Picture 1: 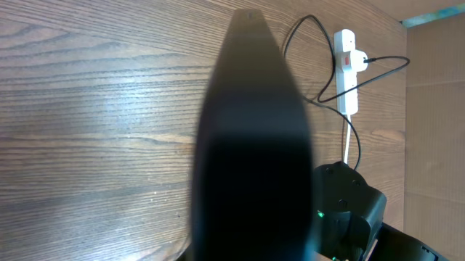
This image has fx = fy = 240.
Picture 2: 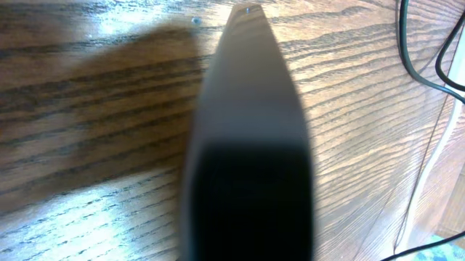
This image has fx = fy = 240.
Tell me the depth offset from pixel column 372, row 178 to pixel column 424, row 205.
9.1 inches

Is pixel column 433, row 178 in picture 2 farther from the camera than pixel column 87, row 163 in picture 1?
yes

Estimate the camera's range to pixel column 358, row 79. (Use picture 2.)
6.9 inches

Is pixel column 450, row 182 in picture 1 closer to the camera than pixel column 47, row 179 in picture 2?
no

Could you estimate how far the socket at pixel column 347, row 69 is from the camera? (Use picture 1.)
21.6 inches

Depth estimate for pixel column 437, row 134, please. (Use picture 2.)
14.5 inches

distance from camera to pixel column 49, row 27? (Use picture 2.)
2.7 inches

